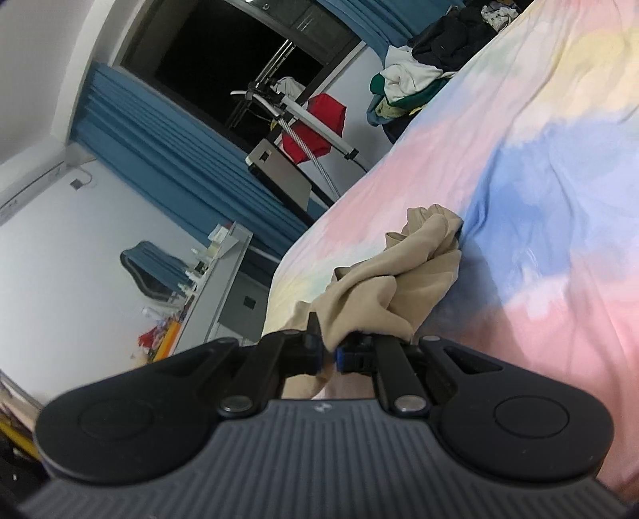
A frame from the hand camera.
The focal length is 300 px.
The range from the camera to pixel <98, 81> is 1.43 m.
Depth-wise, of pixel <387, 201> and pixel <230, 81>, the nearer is pixel <387, 201>.
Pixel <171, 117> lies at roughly 1.66 m from the camera.
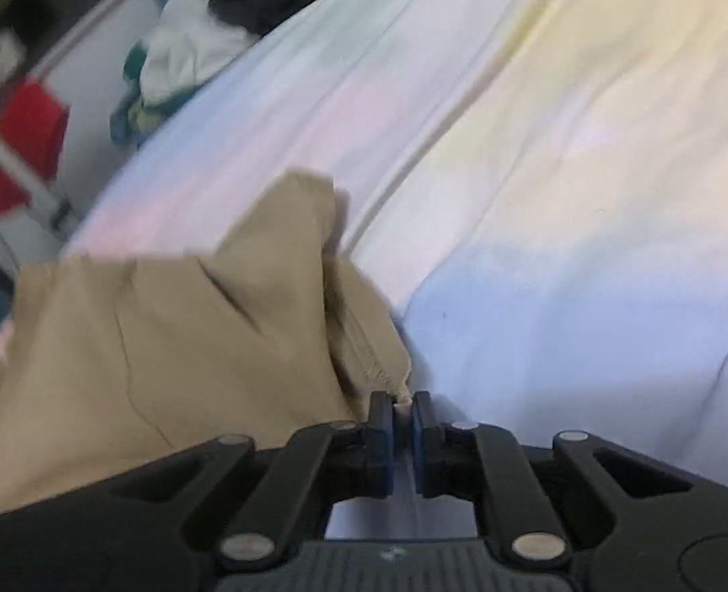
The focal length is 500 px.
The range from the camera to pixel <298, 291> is 0.19 m.
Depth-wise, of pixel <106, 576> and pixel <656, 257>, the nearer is pixel <106, 576>.
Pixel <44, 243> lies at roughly 1.34 m from the camera.
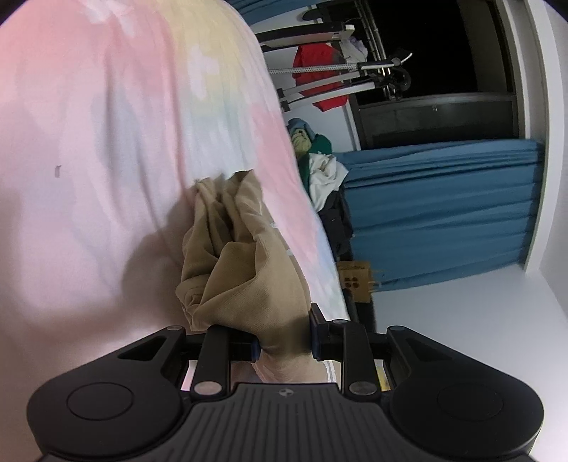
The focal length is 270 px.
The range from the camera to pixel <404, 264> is 2.05 m.
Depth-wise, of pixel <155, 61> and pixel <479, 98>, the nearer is pixel <155, 61>.
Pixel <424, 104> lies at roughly 1.44 m from the camera.
